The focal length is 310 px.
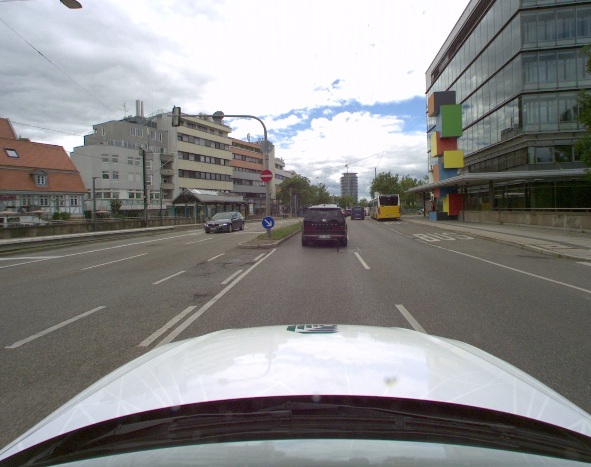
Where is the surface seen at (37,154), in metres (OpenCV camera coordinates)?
(-34.11, -10.38, 41.69)

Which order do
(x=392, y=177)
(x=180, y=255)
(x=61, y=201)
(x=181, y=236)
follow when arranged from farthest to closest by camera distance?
1. (x=392, y=177)
2. (x=61, y=201)
3. (x=181, y=236)
4. (x=180, y=255)

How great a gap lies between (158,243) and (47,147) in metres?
41.3

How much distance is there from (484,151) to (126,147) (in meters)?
56.4

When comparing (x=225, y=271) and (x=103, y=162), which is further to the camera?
(x=103, y=162)

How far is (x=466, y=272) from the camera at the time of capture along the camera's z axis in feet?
23.9

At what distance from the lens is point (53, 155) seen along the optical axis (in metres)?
43.3

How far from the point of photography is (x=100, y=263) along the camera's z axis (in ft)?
33.3

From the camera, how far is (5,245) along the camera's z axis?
1658cm

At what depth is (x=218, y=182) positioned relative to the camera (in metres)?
74.6

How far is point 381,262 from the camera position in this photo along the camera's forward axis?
353 inches

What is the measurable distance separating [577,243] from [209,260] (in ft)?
40.3

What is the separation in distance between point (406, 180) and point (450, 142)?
41067 millimetres

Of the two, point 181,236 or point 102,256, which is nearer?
point 102,256

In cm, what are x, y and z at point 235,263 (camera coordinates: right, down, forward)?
(-169, 82, 905)

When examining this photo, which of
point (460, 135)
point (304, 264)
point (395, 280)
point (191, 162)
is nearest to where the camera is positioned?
point (395, 280)

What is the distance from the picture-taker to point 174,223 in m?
36.5

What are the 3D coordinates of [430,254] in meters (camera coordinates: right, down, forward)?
(4.53, 0.66, 10.28)

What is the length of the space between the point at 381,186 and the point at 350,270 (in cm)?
4734

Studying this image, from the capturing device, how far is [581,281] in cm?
613

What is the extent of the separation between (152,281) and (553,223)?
61.0 feet

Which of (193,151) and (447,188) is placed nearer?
(447,188)

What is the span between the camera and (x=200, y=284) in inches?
263
